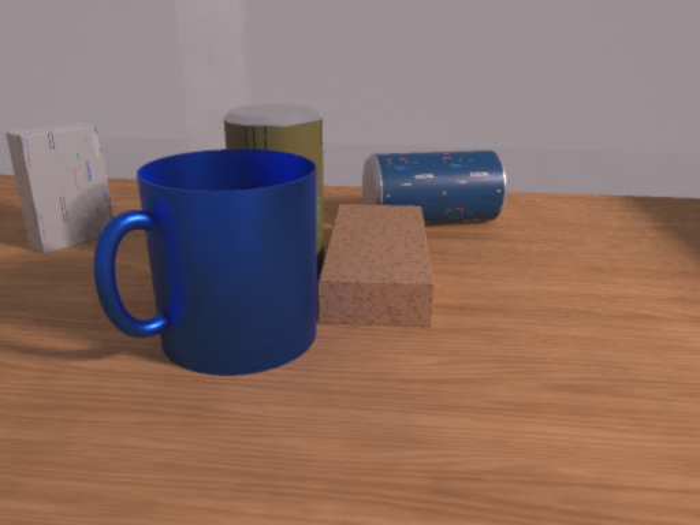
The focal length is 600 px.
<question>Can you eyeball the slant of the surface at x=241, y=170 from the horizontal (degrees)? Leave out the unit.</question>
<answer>89</answer>
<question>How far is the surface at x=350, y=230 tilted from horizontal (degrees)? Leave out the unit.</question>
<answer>0</answer>
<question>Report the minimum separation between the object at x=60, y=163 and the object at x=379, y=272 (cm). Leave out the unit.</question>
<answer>20</answer>
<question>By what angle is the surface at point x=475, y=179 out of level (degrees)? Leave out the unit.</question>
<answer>63</answer>
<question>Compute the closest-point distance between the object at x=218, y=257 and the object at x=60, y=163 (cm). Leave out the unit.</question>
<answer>17</answer>
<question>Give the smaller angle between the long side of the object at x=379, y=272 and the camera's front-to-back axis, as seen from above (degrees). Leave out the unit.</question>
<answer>3</answer>
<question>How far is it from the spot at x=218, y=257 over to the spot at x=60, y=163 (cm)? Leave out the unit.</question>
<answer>25</answer>
